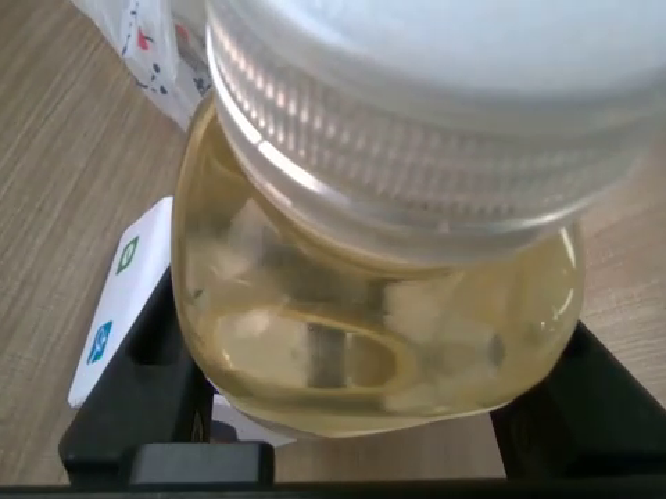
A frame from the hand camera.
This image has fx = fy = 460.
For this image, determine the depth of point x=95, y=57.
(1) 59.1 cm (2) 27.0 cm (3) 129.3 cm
(2)
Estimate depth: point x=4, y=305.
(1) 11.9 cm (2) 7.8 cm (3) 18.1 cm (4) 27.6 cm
(3)
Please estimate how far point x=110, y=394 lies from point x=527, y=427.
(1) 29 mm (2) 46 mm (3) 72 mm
(3)
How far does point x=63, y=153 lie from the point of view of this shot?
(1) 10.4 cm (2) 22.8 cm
(2)
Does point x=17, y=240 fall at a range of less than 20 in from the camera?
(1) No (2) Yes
(2)
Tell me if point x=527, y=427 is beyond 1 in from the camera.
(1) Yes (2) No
(1)
